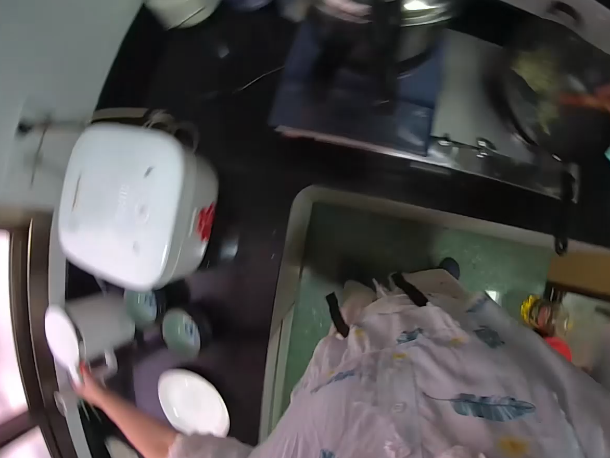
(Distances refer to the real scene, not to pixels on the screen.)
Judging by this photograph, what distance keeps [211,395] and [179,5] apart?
1.009 m

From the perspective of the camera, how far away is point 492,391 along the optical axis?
7.95 inches

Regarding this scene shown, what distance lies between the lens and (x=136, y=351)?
92.0 cm

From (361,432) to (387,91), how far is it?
0.386 m

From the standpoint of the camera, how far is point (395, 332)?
390 millimetres

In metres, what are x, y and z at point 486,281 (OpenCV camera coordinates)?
(0.931, 0.283, 1.460)

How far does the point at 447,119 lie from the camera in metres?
0.672

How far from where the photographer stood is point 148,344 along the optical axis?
34.12 inches

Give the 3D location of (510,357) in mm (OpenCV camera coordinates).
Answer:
(177, 119, 226)

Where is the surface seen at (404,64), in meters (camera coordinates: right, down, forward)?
(0.188, -0.331, 0.560)

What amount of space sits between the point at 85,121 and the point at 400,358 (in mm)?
927

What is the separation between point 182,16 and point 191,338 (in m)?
0.833

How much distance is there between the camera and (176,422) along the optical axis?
0.702m

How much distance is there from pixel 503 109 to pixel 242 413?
994 mm

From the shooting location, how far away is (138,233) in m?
0.522

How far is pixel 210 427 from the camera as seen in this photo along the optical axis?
2.244ft

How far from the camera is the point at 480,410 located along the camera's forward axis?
0.630 feet
